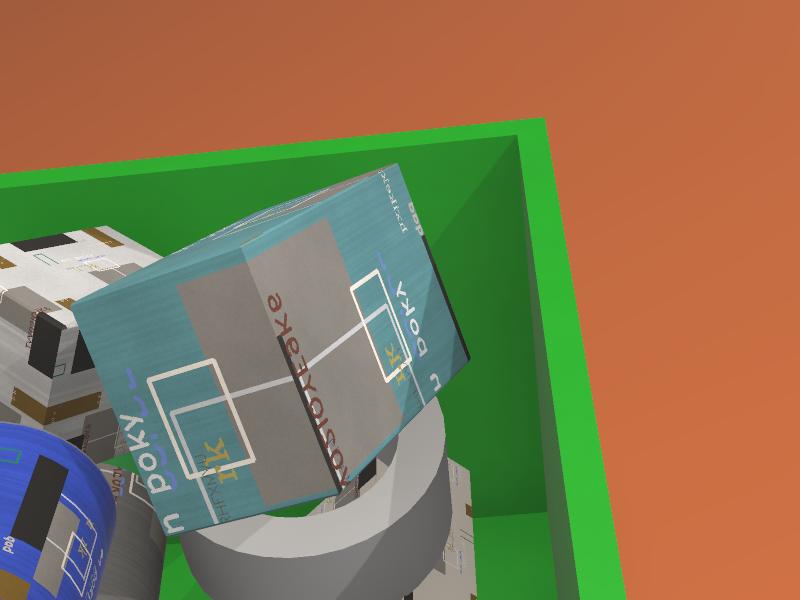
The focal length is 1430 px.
Could you figure out which of the point at <141, 515> and the point at <344, 321> is farther away?
The point at <141, 515>.
How much distance separates the camera from the point at <467, 319>?
About 0.643 m.
The box at pixel <275, 352> and the point at <696, 298>: which is further from the camera?
The point at <696, 298>.
Work out how far the point at <482, 364> is from the camera's viewpoint.
About 0.658 m.
